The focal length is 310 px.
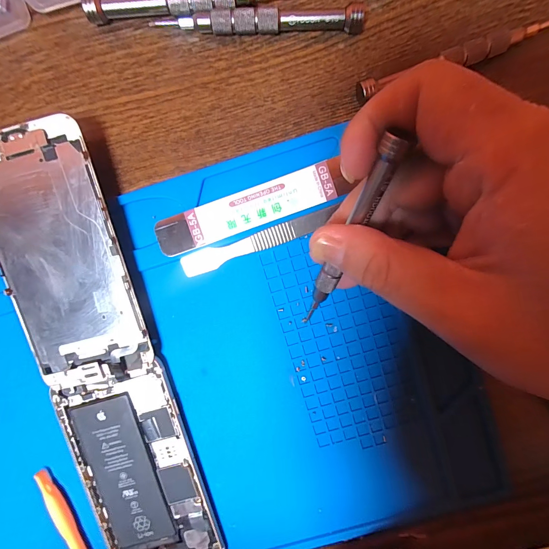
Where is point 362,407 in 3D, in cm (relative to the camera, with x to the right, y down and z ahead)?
(5.1, 7.7, 17.6)

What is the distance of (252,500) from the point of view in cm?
18.6

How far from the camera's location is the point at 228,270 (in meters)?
0.17

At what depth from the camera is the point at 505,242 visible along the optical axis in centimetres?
8.5

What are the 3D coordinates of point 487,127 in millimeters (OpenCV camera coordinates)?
(56, -39, 81)

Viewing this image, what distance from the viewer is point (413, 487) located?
17.9 centimetres

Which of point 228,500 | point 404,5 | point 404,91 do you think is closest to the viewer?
point 404,91

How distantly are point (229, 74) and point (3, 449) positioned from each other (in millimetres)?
283

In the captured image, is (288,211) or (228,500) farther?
(228,500)

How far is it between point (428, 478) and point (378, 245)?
0.504ft

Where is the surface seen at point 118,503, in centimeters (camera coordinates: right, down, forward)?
(-9.2, 13.5, 18.0)

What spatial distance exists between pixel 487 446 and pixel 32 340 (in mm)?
260

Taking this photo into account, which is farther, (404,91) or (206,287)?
(206,287)

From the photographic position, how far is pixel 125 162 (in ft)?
0.55

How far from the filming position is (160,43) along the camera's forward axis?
160mm

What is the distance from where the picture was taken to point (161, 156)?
0.544 ft

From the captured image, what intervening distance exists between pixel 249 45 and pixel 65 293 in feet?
0.53

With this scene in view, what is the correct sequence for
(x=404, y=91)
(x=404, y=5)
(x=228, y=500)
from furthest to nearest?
(x=228, y=500)
(x=404, y=5)
(x=404, y=91)

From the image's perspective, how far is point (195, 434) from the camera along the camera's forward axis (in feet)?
0.59

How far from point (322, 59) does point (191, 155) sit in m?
0.09

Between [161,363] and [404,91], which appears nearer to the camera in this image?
[404,91]

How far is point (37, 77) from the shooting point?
163 millimetres

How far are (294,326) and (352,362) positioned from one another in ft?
0.13
